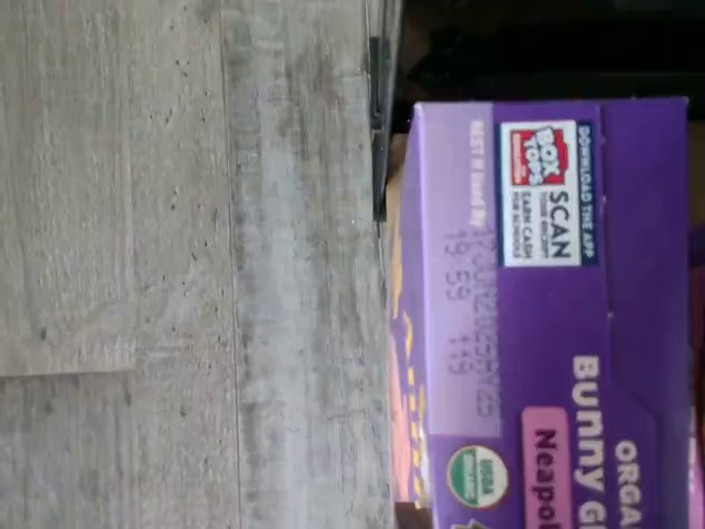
How far is the spot at pixel (270, 29) away from the spot at pixel (229, 449)? (Unit: m)
=> approx. 0.25 meters
Please give distance of the spot at pixel (80, 413) from the spot at pixel (361, 161). (Unit: m)
=> approx. 0.22 meters
What is the true 3D distance from the spot at pixel (204, 314) to the spot at pixel (167, 501)? (Unit: m)
=> approx. 0.11 meters
